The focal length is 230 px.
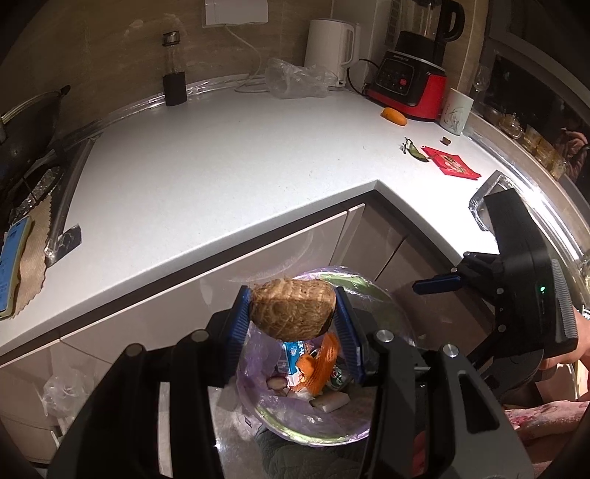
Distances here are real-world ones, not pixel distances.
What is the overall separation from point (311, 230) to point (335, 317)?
0.641 ft

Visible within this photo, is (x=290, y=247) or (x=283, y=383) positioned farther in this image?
(x=283, y=383)

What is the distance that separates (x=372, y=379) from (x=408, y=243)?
0.268 metres

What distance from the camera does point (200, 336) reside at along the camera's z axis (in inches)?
2.87

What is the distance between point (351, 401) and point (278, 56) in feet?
3.199

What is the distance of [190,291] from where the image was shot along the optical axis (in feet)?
0.798

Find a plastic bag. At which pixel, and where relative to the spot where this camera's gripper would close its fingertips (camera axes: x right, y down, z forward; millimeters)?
[295,79], offset (11, -420, 318)

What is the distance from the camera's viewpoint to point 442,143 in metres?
0.429

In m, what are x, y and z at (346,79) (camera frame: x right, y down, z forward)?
(0.182, -0.529, 0.597)

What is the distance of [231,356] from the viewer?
7.2 centimetres

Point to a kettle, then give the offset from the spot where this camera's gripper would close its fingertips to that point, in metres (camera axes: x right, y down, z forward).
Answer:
(332, 52), offset (0.124, -0.603, 0.374)

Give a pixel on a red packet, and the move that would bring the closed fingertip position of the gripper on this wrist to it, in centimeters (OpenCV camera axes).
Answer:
[451, 163], offset (31.9, -18.5, 21.8)

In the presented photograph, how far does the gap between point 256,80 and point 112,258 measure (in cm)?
69.4

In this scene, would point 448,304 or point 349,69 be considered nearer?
point 448,304

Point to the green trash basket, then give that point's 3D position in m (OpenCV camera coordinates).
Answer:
[353, 283], at (0.101, 0.071, 0.353)

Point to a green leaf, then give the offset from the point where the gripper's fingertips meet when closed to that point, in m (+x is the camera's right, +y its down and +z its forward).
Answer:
(415,150), offset (0.236, -0.204, 0.229)

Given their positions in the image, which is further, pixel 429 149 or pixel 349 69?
pixel 349 69

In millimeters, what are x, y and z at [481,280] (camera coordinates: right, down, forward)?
(172, 37, 149)

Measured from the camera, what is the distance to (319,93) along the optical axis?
513mm

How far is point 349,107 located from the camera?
19.48 inches

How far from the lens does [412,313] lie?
0.319 m

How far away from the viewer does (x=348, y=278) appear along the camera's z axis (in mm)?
357

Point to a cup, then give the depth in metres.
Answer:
(455, 110), 0.454 metres
